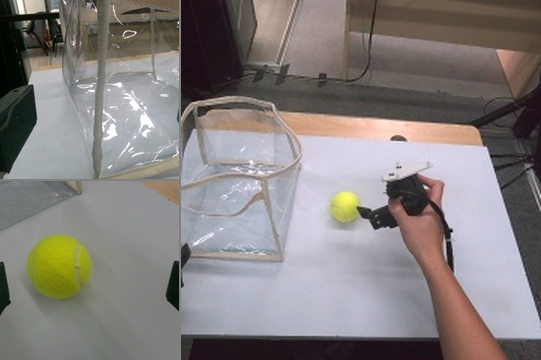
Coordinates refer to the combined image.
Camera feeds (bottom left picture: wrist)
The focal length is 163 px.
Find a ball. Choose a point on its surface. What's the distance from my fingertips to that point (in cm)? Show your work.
Where the fingertips would meet: pixel (88, 279), depth ≈ 11.2 cm
Ball: pixel (59, 265), depth ≈ 14.3 cm
Forward = object depth − fingertip depth = 14.3 − 11.2 = 3.1 cm
Right of the fingertips ≈ -2.3 cm
Down from the fingertips ≈ -1.1 cm
Distance = √(forward² + right² + down²) = √(3.1² + (-2.3)² + (-1.1)²) = 4.0 cm
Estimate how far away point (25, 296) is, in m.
0.193
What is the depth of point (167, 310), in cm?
18.7
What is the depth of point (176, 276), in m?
0.083
